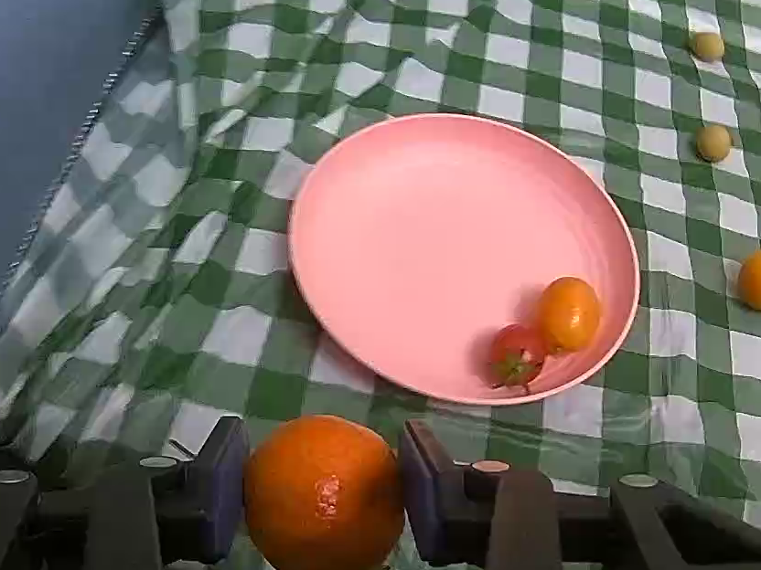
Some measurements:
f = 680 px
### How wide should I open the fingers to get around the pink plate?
about 19.6 cm

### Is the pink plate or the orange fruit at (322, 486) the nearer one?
the orange fruit

